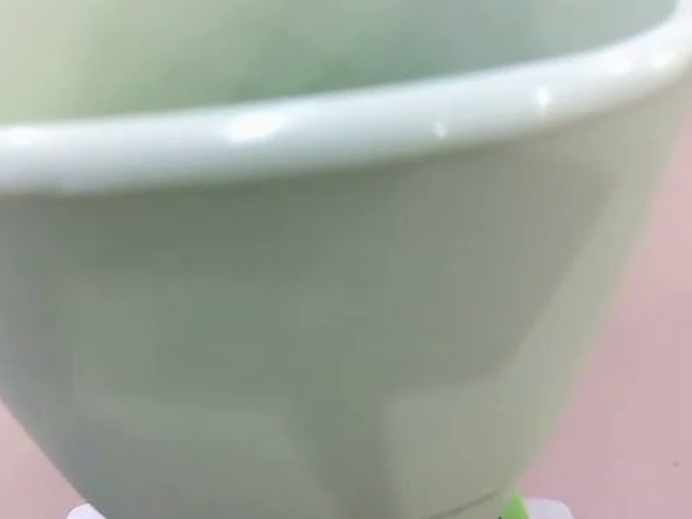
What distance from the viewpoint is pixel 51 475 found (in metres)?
0.216

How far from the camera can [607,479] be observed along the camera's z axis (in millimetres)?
205

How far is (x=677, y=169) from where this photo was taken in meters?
0.353

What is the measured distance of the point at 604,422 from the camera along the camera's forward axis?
22.3cm

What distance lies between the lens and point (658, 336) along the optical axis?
9.98 inches

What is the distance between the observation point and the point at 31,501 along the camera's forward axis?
20.6cm

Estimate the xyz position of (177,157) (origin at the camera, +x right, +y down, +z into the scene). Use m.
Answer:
(-0.011, -0.007, 0.040)

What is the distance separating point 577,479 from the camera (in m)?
0.206

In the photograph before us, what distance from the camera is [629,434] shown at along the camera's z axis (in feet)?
0.714

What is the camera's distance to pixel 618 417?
0.224 m

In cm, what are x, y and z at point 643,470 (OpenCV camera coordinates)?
(11.2, 7.8, 20.5)

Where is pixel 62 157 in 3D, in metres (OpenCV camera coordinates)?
(-0.020, -0.007, 0.040)
